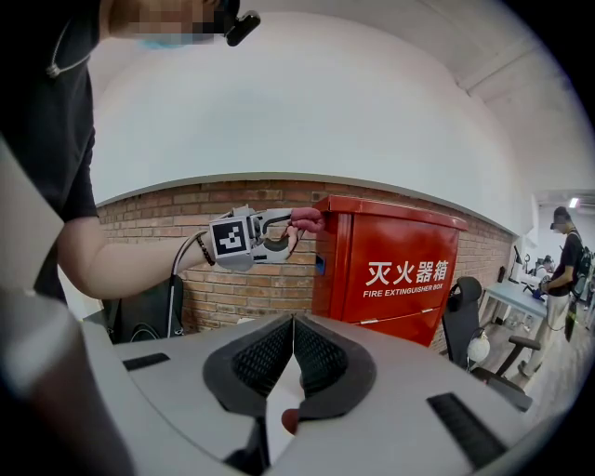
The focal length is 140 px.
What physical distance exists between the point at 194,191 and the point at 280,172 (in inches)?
18.56

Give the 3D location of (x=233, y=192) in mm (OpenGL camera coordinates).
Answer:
(-297, 226, -609)

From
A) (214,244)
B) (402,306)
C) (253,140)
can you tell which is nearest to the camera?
(214,244)

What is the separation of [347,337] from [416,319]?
0.320 m

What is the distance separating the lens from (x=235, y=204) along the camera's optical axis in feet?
2.020

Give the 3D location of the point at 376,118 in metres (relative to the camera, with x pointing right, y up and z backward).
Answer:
(0.346, 0.538, -0.454)

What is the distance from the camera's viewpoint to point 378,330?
23.9 centimetres

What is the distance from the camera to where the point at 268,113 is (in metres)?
0.444

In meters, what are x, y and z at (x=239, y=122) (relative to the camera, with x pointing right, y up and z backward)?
(-0.232, 0.479, -0.445)

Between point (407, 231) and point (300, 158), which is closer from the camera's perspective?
point (407, 231)

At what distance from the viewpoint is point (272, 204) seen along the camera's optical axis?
62.2 centimetres

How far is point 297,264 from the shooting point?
0.652 metres

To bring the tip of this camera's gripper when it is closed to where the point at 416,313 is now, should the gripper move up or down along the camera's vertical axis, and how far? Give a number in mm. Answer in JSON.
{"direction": "down", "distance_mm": 112}

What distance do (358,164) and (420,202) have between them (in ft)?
1.658

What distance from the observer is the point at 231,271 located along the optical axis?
64.5cm

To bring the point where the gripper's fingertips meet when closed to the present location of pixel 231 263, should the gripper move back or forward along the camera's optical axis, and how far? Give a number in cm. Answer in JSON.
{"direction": "forward", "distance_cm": 8.7}

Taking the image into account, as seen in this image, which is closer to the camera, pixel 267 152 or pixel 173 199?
pixel 267 152

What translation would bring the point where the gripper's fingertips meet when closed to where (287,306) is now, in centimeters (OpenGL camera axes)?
(-4.0, -27.5, -56.3)

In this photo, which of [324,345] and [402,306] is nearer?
[324,345]

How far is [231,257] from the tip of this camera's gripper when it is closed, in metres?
0.120

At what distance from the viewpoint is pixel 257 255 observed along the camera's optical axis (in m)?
0.208

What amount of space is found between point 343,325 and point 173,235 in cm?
87.9

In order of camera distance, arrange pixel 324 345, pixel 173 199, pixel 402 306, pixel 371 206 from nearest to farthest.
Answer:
pixel 324 345, pixel 371 206, pixel 402 306, pixel 173 199

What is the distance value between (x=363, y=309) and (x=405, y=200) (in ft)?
2.324

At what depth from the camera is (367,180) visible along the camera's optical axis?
491mm

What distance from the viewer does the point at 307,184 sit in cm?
61.8

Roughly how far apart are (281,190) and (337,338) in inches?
24.60
